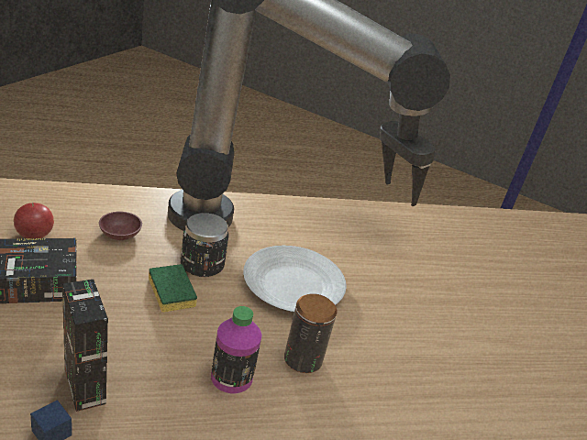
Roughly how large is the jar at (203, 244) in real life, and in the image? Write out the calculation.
Actual size ≈ 11.9 cm
Edge pixels: (200, 276), (208, 213)
Size in the image = √((208 - 200)² + (276 - 213)²) = 64 px
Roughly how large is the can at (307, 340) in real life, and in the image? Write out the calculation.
Actual size ≈ 13.1 cm
Edge pixels: (300, 371), (319, 295)
Size in the image = √((319 - 300)² + (371 - 295)²) = 78 px
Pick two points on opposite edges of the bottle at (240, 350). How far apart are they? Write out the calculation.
Actual size ≈ 6.6 cm
Edge pixels: (215, 346), (258, 353)
Size in the image = √((258 - 215)² + (353 - 346)²) = 44 px
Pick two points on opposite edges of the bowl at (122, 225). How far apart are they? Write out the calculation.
Actual size ≈ 8.1 cm
Edge pixels: (99, 225), (141, 225)
Size in the image = 141 - 99 = 42 px
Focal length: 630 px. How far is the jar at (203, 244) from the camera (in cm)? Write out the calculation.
Depth = focal length · actual size / size in the image = 630 · 11.9 / 64 = 117.1 cm
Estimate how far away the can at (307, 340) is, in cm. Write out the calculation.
Depth = focal length · actual size / size in the image = 630 · 13.1 / 78 = 105.8 cm
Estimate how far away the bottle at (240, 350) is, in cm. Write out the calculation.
Depth = focal length · actual size / size in the image = 630 · 6.6 / 44 = 94.5 cm
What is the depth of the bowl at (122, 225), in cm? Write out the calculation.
Depth = focal length · actual size / size in the image = 630 · 8.1 / 42 = 121.5 cm
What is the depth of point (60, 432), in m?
0.849
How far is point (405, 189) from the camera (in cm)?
356.9
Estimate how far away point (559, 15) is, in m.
3.274
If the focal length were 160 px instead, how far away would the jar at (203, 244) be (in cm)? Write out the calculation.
Depth = focal length · actual size / size in the image = 160 · 11.9 / 64 = 29.8 cm
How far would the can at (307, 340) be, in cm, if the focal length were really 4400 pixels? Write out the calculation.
Depth = focal length · actual size / size in the image = 4400 · 13.1 / 78 = 739.0 cm
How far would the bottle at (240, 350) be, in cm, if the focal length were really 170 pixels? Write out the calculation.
Depth = focal length · actual size / size in the image = 170 · 6.6 / 44 = 25.5 cm
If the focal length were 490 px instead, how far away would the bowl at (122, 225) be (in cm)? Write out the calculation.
Depth = focal length · actual size / size in the image = 490 · 8.1 / 42 = 94.5 cm
